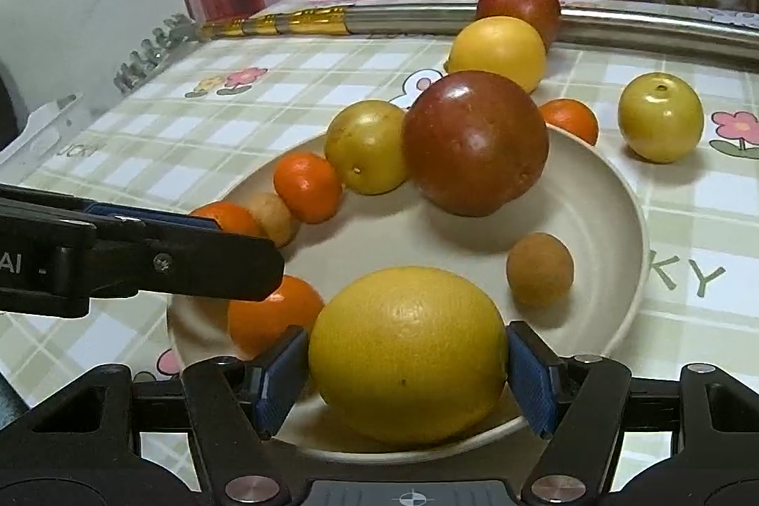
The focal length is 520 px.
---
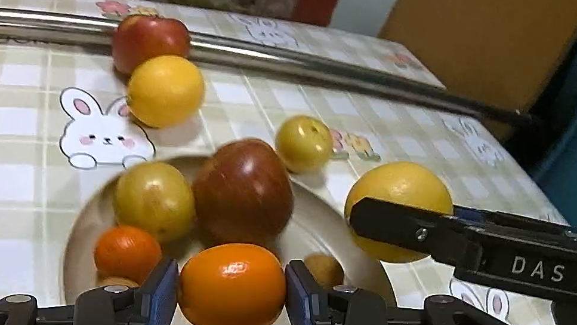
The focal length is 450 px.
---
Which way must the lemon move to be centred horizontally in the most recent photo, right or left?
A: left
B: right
B
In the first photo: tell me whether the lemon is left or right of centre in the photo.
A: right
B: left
A
